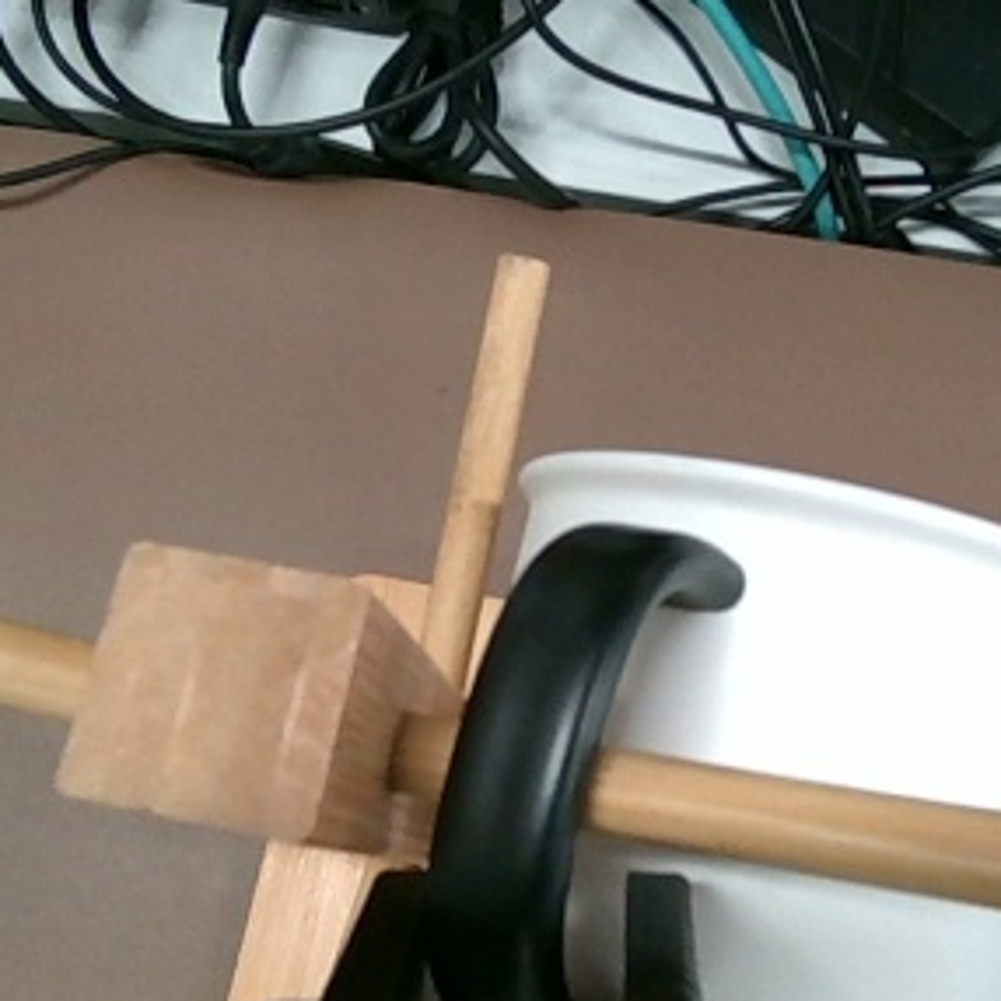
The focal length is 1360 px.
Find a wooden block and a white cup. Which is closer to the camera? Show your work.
Wooden block: pixel (257, 684), depth ≈ 13.1 cm
White cup: pixel (908, 645), depth ≈ 16.9 cm
Comparison: 13.1 < 16.9
Closer to the camera: wooden block
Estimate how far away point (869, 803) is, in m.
0.142
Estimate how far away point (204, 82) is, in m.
0.541
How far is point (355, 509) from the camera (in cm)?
48.4
